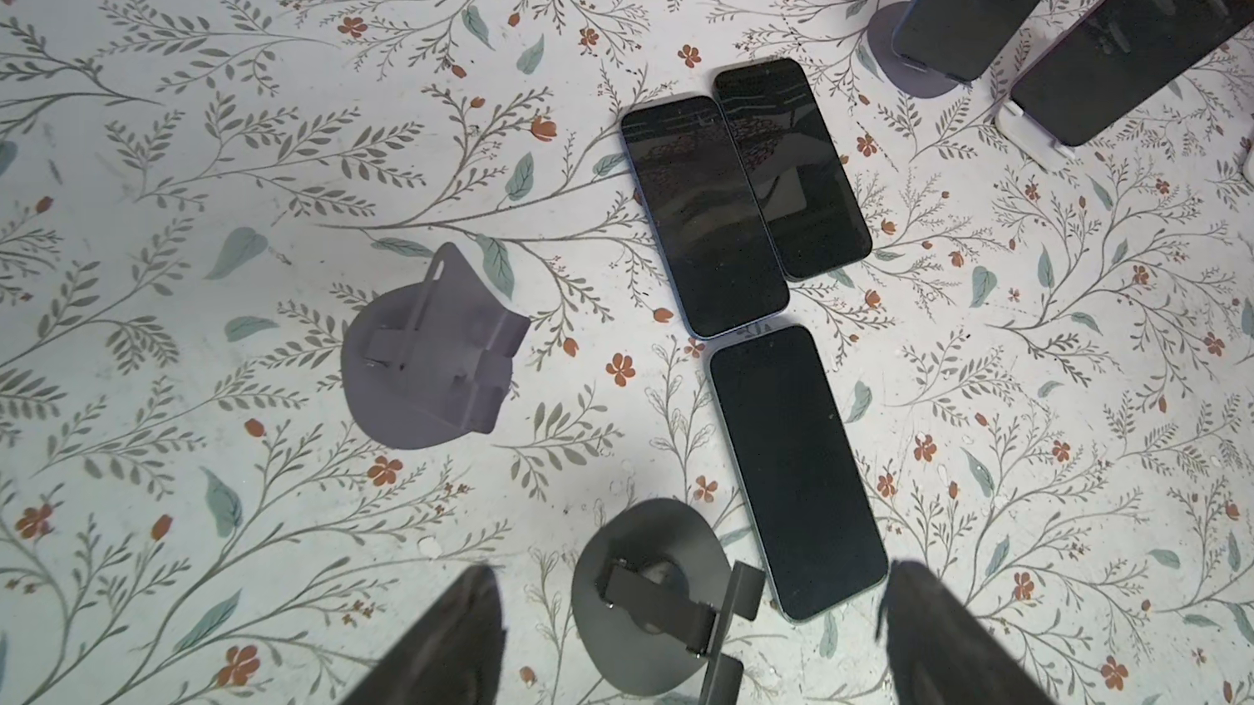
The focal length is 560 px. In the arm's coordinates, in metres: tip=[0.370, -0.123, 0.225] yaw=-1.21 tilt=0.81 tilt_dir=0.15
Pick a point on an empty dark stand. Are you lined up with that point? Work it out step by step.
Empty dark stand: pixel (649, 612)
Going straight down, the gripper lands at: (607, 515)
Gap right in the picture ≈ 0.019 m
Gap up in the picture ≈ -0.038 m
Picture right, in the arm's axes = (cos(yaw), sin(yaw)) = (cos(-1.21), sin(-1.21)) = (0.353, -0.936)
Picture up, in the arm's axes = (-sin(yaw), cos(yaw)) = (0.936, 0.353)
Move = gap right * picture right + gap up * picture up = 0.019 * (0.353, -0.936) + (-0.038) * (0.936, 0.353) = (-0.029, -0.031) m
Goal = tip + move = (0.370, -0.123) + (-0.029, -0.031) = (0.341, -0.154) m
Length of the move = sqrt((-0.029)^2 + (-0.031)^2) = 0.042 m
Lined up (within 0.02 m)? 0.042 >= 0.02, so no
